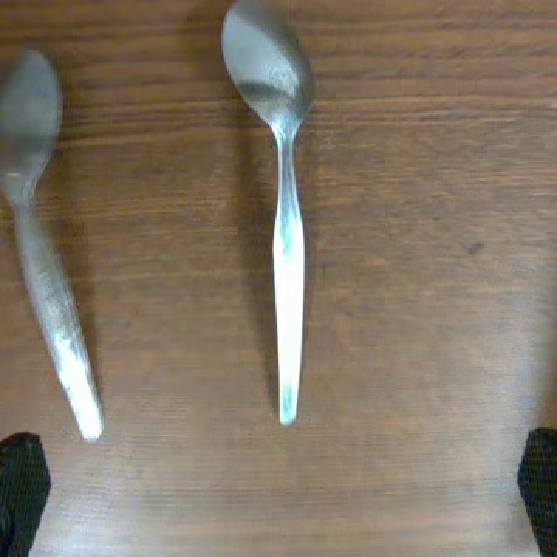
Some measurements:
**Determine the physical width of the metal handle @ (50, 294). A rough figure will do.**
About 13 mm

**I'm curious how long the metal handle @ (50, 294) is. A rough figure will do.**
About 86 mm

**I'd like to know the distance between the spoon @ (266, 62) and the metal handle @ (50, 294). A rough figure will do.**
About 104 mm

